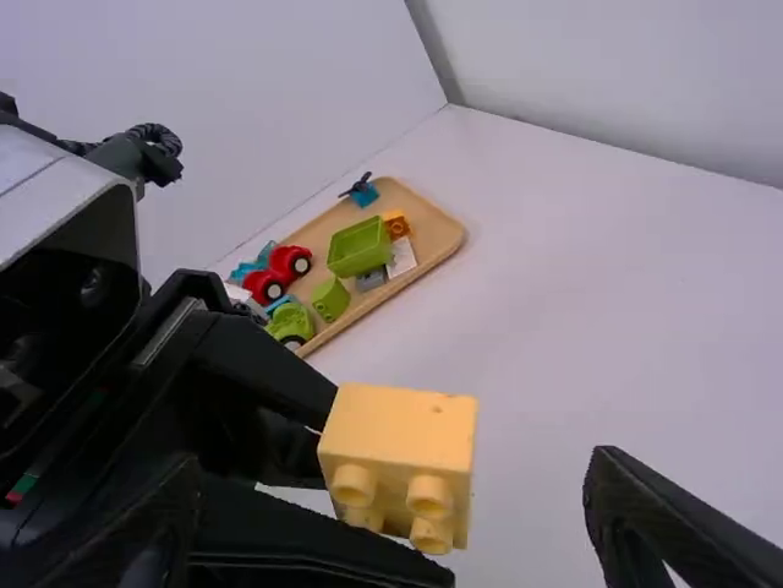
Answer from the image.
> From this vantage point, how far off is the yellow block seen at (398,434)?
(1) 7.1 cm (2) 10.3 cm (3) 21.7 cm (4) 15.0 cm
2
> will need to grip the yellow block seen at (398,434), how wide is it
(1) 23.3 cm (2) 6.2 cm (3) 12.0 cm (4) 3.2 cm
4
